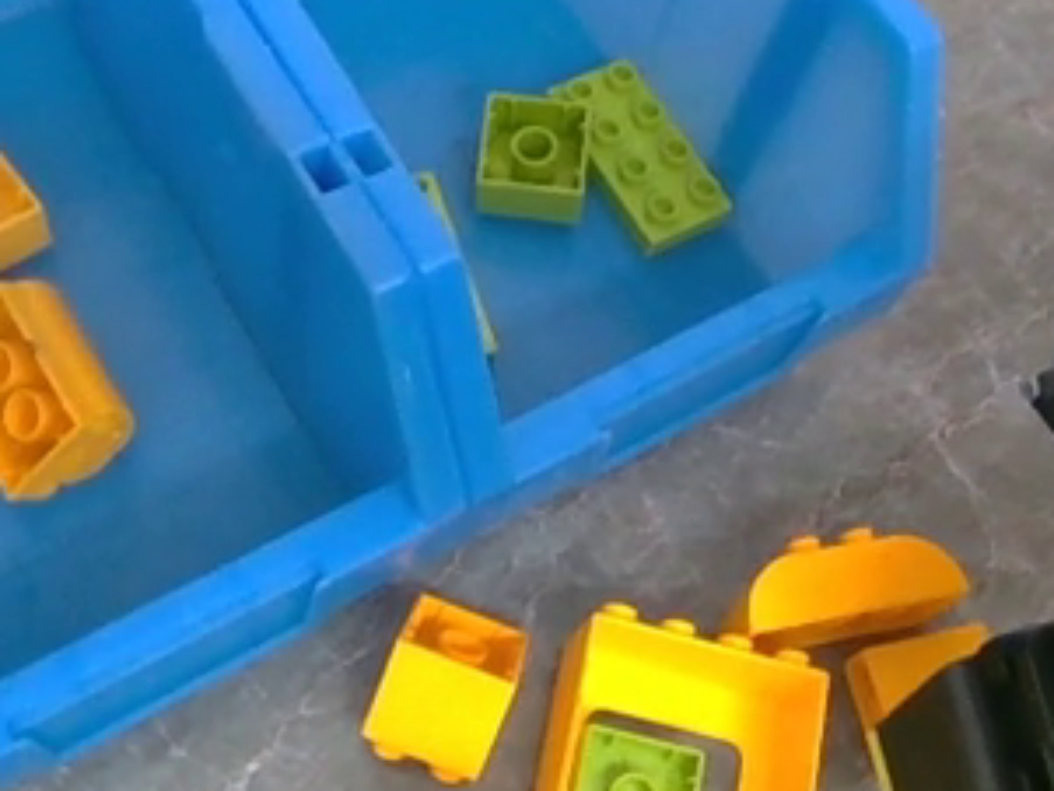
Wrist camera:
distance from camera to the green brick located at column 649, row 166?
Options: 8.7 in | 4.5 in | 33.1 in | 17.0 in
17.0 in

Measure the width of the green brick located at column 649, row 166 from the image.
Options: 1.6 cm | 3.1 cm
3.1 cm

